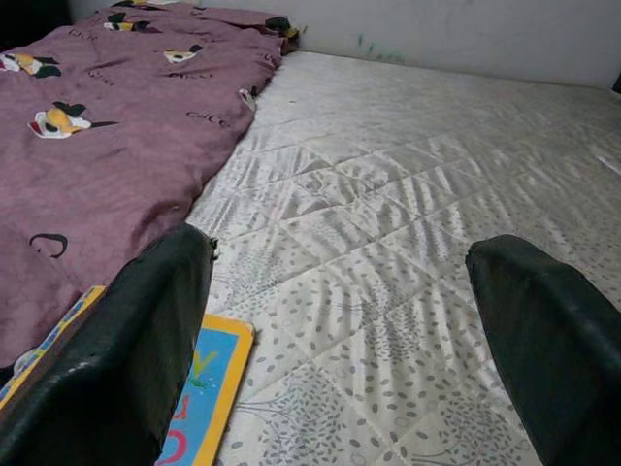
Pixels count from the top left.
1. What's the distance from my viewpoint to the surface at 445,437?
Measured from the camera, the surface at 445,437 is 31.5 cm away.
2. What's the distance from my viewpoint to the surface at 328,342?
Measured from the camera, the surface at 328,342 is 37.7 cm away.
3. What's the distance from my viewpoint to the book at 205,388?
Measured from the camera, the book at 205,388 is 32.0 cm away.
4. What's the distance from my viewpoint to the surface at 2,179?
Measured from the camera, the surface at 2,179 is 50.0 cm away.
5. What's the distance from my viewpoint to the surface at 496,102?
Measured from the camera, the surface at 496,102 is 105.8 cm away.
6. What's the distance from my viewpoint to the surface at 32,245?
Measured from the camera, the surface at 32,245 is 39.8 cm away.
